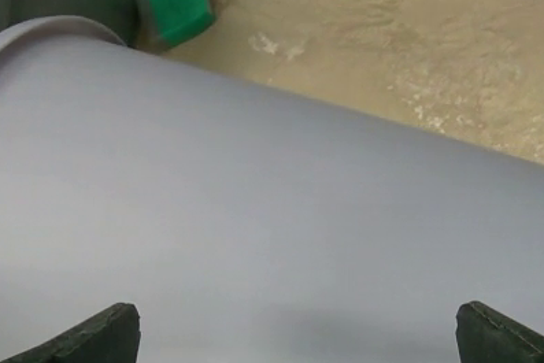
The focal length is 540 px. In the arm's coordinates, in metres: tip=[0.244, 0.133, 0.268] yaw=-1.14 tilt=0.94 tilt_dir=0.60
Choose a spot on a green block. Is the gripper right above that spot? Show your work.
Green block: pixel (176, 6)
Where the gripper would land: (330, 300)
Gap right in the image ≈ -0.147 m
Gap up in the image ≈ 0.211 m
Image right, in the arm's axes = (cos(yaw), sin(yaw)) = (cos(-1.14), sin(-1.14)) = (0.418, -0.909)
Image up, in the arm's axes = (-sin(yaw), cos(yaw)) = (0.909, 0.418)
Move = gap right · image right + gap up · image up = -0.147 · (0.418, -0.909) + 0.211 · (0.909, 0.418) = (0.130, 0.222) m
Target = tip + move = (0.244, 0.133) + (0.130, 0.222) = (0.374, 0.355) m
Length of the move = √(0.130² + 0.222²) = 0.257 m
Lined up (within 0.02 m)? 0.257 ≥ 0.02, so no
